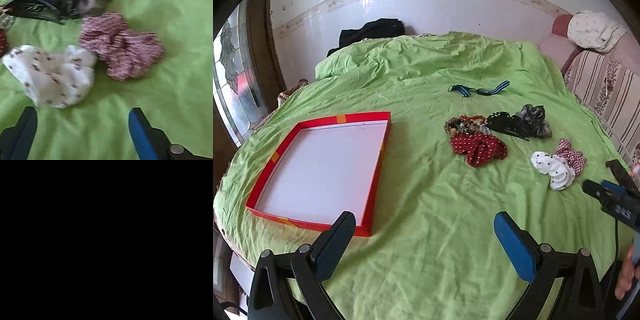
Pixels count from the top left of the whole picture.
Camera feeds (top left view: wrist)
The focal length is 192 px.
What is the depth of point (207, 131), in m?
0.148
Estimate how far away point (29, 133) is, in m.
0.097
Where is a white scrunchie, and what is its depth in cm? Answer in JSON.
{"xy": [54, 76], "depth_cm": 18.1}
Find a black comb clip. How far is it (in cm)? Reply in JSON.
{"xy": [36, 7], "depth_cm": 29.7}
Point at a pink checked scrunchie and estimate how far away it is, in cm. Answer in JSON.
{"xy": [120, 45], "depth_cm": 20.5}
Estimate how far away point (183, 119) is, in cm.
16.3
